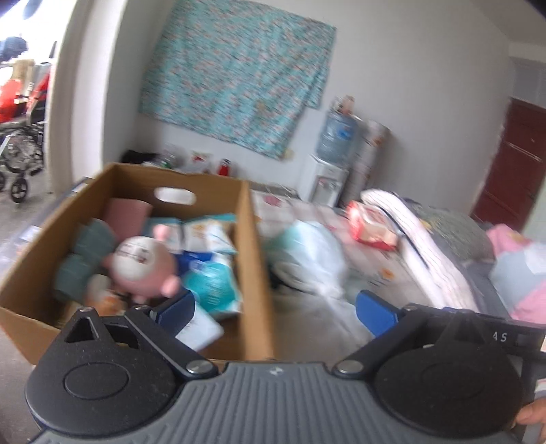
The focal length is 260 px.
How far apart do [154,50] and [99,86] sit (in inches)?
24.31

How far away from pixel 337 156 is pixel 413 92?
0.980 meters

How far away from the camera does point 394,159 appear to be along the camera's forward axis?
2.033 metres

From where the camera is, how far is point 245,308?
0.968 ft

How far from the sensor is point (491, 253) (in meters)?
0.723

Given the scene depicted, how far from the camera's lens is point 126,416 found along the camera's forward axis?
37 millimetres

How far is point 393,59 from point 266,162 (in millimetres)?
1421

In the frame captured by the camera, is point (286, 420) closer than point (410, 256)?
Yes

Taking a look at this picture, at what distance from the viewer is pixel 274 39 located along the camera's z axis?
4.861ft

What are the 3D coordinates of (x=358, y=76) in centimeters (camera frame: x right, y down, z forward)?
(65.6, -123.1, 166.8)

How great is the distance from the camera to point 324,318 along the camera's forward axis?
1.001 ft

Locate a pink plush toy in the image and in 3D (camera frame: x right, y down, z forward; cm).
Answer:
(142, 268), at (-16.5, 4.4, 28.5)

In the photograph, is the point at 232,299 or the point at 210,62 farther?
the point at 210,62

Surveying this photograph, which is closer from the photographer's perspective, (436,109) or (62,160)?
(62,160)

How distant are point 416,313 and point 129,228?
43.2 cm

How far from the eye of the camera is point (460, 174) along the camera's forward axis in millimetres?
2159

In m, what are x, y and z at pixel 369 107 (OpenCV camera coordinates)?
(0.762, -1.017, 1.795)

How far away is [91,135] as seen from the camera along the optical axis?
1.174 meters
